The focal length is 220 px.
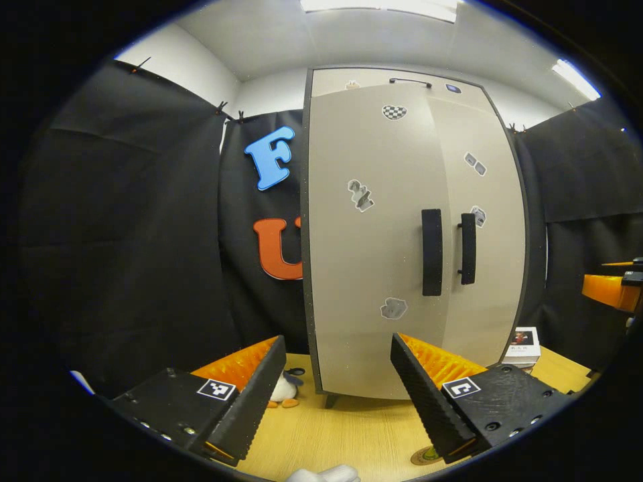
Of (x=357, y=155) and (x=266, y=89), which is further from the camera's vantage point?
(x=266, y=89)

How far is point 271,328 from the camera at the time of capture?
41.43 inches

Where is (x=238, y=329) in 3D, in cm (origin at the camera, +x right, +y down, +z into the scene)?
(-48.0, 56.3, 106.2)

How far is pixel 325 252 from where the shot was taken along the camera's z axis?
390 mm

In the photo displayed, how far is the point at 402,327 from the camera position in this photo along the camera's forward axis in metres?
0.35

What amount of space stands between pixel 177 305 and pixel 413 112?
1042mm

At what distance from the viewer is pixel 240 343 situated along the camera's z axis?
40.84 inches

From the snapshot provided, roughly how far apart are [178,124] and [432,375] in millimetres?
1091

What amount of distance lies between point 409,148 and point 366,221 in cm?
17.7

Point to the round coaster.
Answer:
(425, 456)

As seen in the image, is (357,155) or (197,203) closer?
(357,155)

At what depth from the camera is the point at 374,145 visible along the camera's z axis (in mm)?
354

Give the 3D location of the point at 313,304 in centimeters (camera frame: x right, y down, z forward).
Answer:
(-1.8, 14.0, 39.8)

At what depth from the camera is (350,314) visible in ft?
1.24

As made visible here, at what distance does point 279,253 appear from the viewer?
103.4cm

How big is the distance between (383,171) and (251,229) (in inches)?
32.89

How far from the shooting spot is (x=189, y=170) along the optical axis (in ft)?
2.53

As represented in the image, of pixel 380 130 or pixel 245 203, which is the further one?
pixel 245 203
